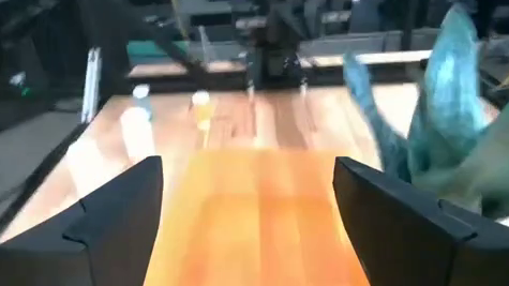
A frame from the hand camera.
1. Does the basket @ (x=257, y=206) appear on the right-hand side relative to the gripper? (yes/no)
yes
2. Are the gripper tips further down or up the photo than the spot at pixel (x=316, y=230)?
up
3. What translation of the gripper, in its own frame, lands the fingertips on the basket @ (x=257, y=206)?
0.036 m to the right, 0.211 m down, 0.270 m forward
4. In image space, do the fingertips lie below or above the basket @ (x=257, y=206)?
above
